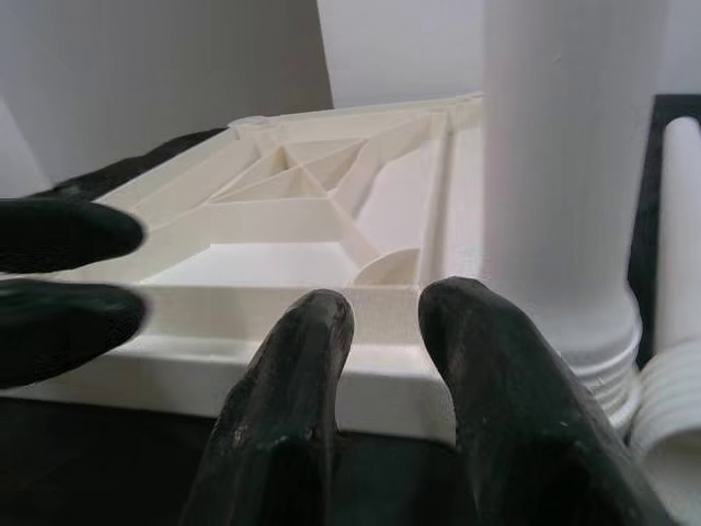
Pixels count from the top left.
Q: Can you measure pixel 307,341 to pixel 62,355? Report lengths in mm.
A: 79
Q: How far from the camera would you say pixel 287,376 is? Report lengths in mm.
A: 65
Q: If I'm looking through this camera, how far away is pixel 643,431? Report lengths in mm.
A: 121
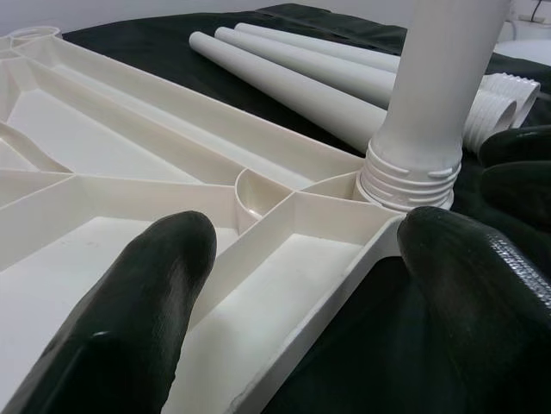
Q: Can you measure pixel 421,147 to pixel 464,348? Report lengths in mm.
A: 119
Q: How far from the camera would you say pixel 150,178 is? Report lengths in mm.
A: 228
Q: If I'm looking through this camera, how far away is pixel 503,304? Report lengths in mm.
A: 61
